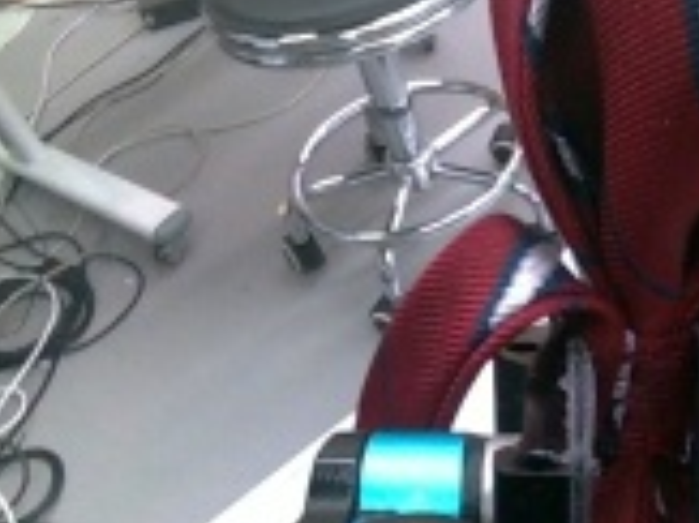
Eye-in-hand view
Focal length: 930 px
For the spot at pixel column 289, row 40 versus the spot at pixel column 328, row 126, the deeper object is the spot at pixel column 328, row 126.
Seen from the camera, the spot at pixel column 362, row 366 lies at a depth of 1.2 m.
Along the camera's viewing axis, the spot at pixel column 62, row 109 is 1.9 m out.
